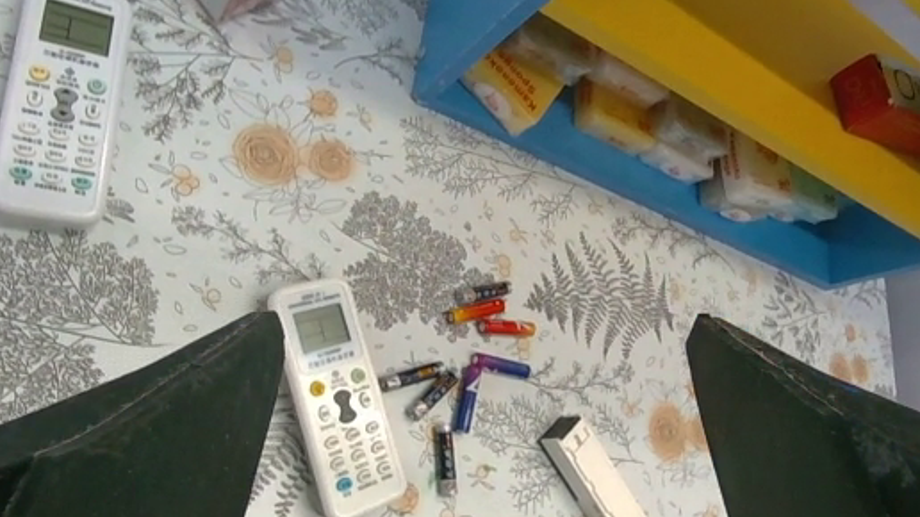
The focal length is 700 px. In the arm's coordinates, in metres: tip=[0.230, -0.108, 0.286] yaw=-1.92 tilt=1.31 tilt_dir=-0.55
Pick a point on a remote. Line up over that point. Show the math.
Remote: pixel (49, 172)
Where the gripper would land: (170, 437)
Error right in the picture: about -0.080 m
Error up in the picture: about 0.115 m
Picture right, in the arm's axes = (cos(yaw), sin(yaw)) = (cos(-1.92), sin(-1.92)) = (-0.342, -0.940)
Picture up, in the arm's axes = (-sin(yaw), cos(yaw)) = (0.940, -0.342)
Move = error right * picture right + error up * picture up = -0.080 * (-0.342, -0.940) + 0.115 * (0.940, -0.342) = (0.135, 0.036) m
New position = tip + move = (0.230, -0.108) + (0.135, 0.036) = (0.365, -0.072) m
Distance to move = sqrt(0.135^2 + 0.036^2) = 0.140 m
Lined up before the move (within 0.02 m)? 0.140 >= 0.02, so no
